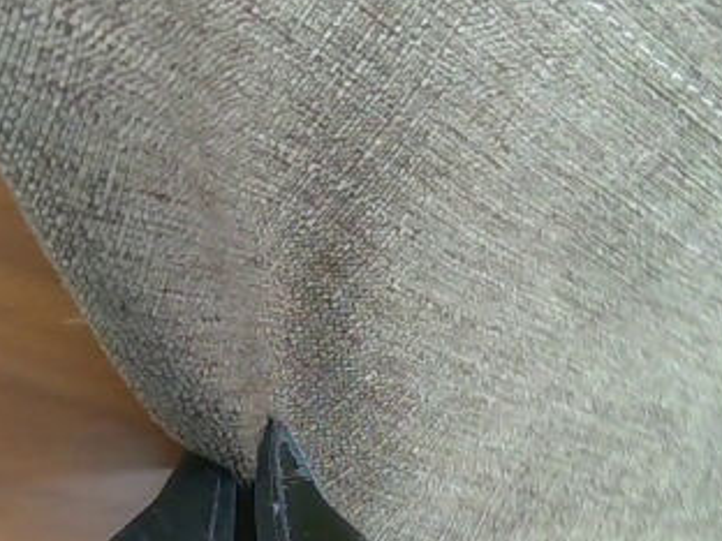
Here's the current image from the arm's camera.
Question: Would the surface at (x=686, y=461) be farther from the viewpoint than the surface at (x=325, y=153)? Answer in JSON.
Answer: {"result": true}

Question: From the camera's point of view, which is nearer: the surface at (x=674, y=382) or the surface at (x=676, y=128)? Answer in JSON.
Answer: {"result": "surface at (x=676, y=128)"}

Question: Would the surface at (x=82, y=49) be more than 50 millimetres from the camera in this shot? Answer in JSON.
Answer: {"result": true}

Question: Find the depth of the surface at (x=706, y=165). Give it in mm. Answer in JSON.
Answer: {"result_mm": 165}

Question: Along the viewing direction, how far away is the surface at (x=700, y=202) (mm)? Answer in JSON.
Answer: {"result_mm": 168}

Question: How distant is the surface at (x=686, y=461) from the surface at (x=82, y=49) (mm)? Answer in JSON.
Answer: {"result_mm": 149}

